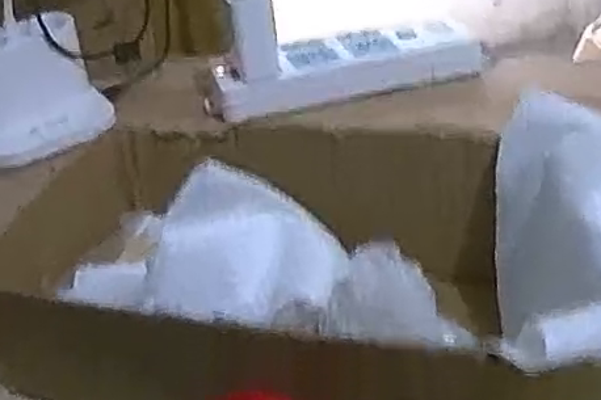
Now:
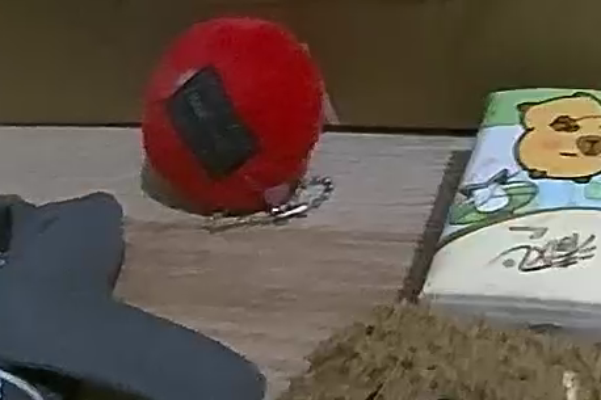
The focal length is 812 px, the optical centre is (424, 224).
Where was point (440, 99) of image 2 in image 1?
out of view
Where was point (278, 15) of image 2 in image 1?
[301, 394]
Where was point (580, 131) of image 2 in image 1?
out of view
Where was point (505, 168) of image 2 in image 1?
out of view
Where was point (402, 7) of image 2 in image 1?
out of view
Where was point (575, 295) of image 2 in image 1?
out of view
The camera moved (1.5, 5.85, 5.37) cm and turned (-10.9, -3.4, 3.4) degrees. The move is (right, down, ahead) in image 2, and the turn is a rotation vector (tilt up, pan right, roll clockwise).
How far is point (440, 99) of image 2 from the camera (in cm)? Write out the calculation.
Same point in image 1: out of view, so can't triangulate
Depth by eye ~ 20.3 cm
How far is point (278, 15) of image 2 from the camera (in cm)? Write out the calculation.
Same point in image 1: (301, 394)
Lens distortion: too large to triangulate
Depth by eye ~ 19.4 cm
